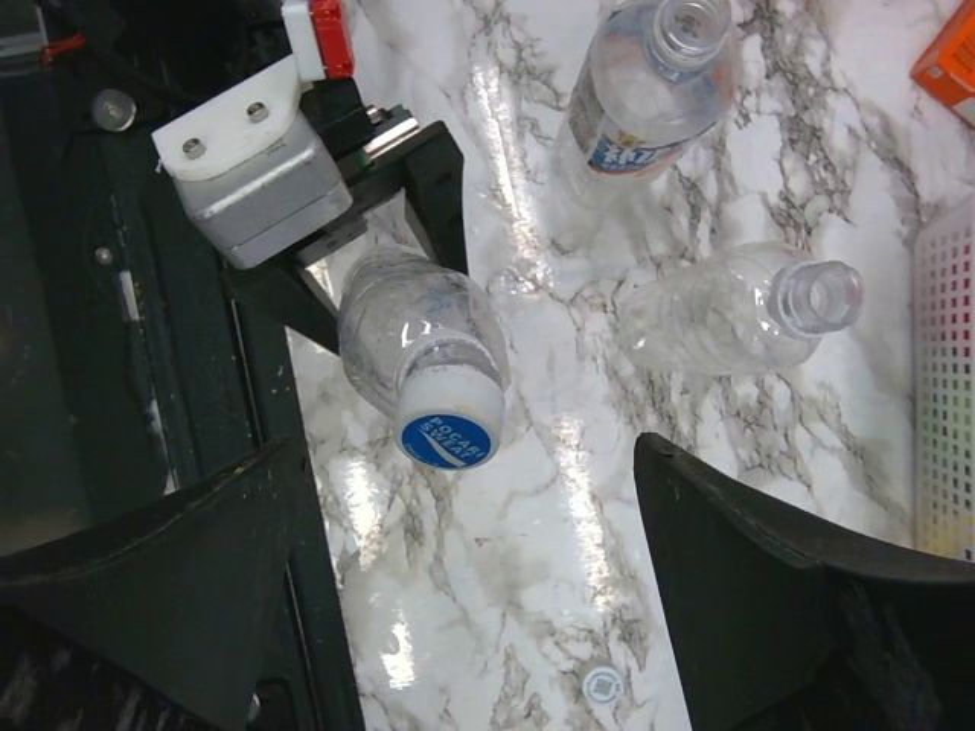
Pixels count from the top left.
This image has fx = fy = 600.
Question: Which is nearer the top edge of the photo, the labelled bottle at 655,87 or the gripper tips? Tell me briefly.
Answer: The labelled bottle at 655,87 is nearer the top of the photo than the gripper tips.

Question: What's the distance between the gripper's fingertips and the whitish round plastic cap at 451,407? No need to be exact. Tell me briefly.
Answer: 1 cm.

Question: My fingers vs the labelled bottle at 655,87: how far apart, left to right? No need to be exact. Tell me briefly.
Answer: Probably 8 cm to the right.

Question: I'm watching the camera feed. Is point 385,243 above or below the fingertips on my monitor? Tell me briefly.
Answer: In the image, point 385,243 is above the fingertips.

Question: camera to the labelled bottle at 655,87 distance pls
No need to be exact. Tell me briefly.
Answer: Roughly 26 cm.

